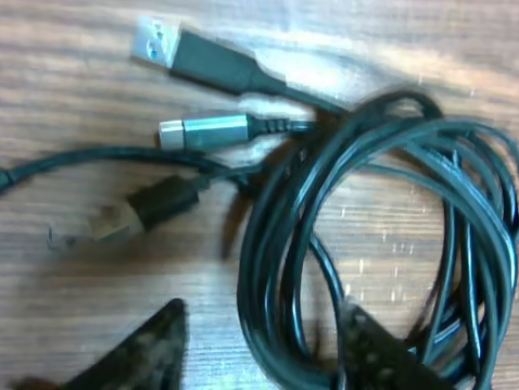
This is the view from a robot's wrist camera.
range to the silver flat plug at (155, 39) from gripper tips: 89 millimeters
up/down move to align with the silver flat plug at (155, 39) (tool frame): up 68 millimeters
